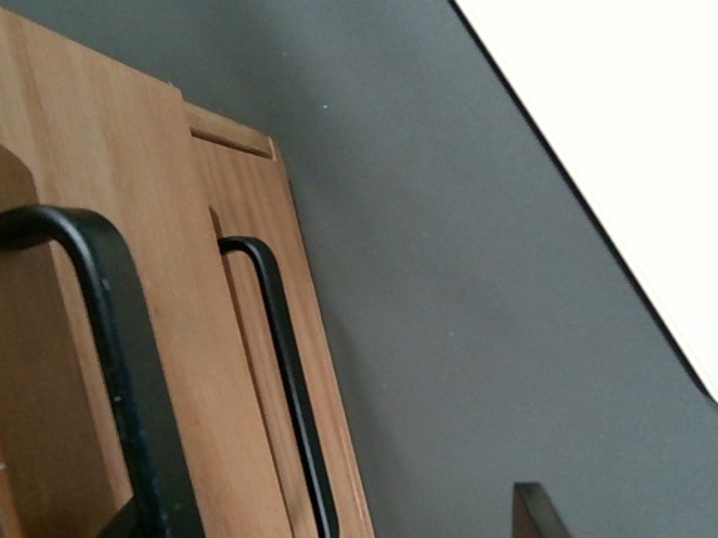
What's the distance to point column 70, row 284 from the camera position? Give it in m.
Around 0.170 m.
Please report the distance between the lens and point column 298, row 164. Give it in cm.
40.8 cm, roughly.
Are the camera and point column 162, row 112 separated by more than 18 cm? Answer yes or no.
yes
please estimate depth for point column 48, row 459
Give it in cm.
I'd say 14.5 cm.
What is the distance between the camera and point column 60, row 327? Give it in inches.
I'd say 6.3 in.
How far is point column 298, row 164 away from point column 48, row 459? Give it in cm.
approx 29.3 cm
